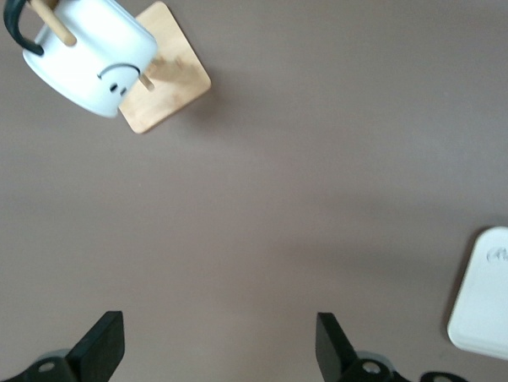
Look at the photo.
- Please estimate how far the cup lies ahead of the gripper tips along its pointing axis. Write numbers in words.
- fourteen centimetres
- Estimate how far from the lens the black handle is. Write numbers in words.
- twenty-five centimetres
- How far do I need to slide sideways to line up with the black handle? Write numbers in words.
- seventeen centimetres left
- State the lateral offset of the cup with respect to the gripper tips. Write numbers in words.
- twelve centimetres left
